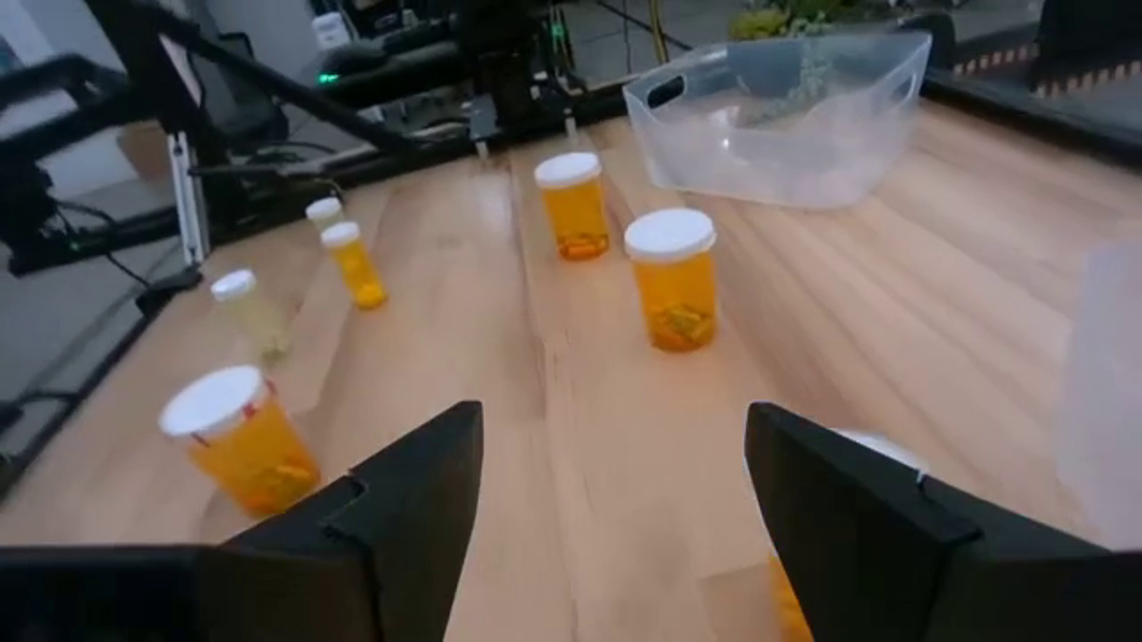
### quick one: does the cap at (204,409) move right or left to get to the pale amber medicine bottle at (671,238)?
right

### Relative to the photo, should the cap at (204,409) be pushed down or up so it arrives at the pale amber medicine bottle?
up

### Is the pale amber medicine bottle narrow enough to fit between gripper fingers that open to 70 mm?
Yes.

